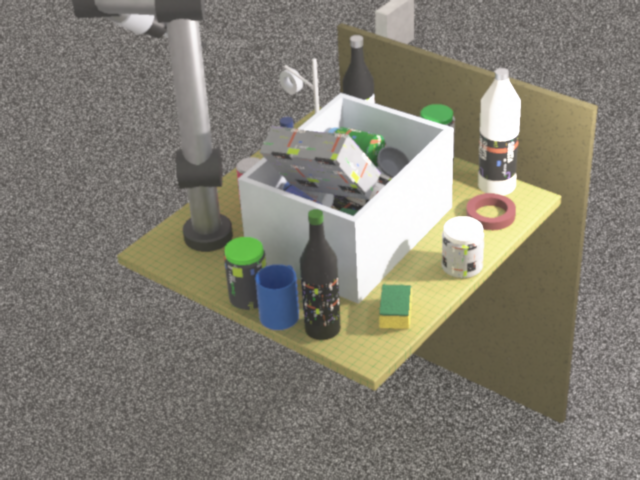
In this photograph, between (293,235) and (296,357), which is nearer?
(293,235)

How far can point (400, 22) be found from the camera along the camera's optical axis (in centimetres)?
518.9

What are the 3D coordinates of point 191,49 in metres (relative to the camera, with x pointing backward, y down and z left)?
(-2.616, -0.393, 0.265)

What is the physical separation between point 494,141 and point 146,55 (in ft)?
8.96

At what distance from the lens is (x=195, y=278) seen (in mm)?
2809

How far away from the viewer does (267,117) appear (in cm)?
490.7

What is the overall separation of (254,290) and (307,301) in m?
0.15

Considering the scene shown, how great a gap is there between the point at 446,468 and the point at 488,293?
0.49m

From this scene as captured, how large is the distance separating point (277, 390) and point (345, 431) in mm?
262

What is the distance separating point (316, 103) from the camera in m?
3.06

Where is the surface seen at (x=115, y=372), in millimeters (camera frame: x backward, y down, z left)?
(-3828, 400, 617)

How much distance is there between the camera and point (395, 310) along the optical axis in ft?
8.63

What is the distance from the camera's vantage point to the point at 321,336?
2.62 m

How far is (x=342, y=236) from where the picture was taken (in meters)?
2.63

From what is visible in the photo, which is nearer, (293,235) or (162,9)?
(162,9)

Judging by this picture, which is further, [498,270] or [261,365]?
[261,365]

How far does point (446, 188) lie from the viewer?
2912 mm

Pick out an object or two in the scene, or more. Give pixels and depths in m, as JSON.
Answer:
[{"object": "bottle", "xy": [499, 136], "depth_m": 2.894}, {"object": "sponge", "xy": [395, 306], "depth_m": 2.641}]
